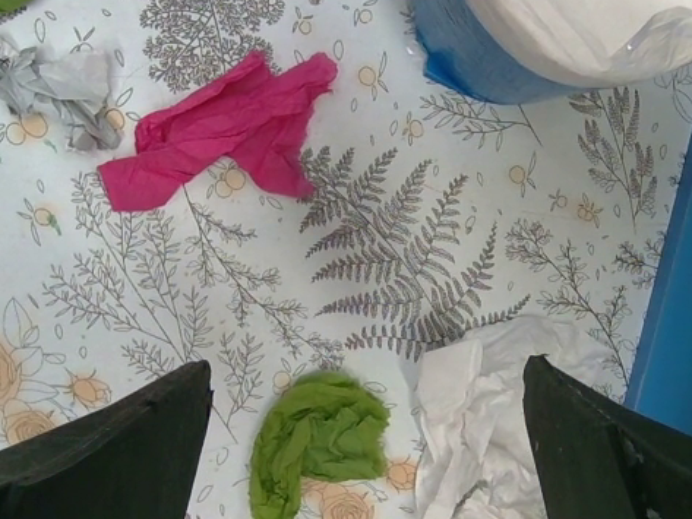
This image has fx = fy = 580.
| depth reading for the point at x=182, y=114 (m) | 0.27 |
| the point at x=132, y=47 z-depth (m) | 0.27 |
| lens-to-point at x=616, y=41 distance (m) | 0.18 |
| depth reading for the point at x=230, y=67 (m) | 0.28 |
